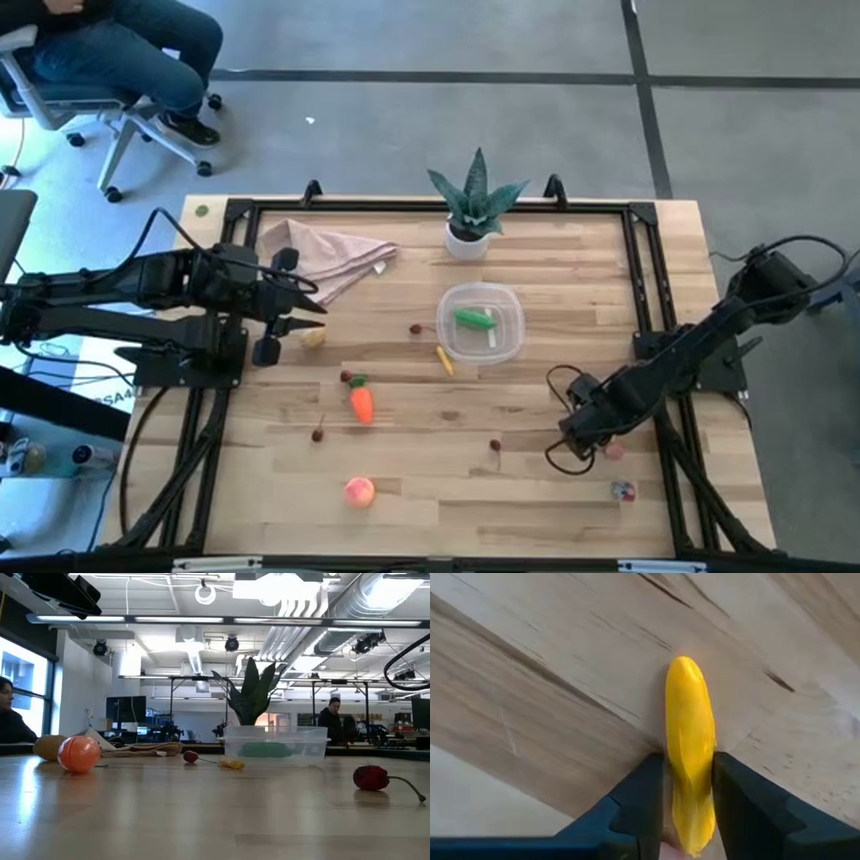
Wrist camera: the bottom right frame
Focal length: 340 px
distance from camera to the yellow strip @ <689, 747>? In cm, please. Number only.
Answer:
9.9
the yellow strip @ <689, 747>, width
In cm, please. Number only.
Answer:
1.4
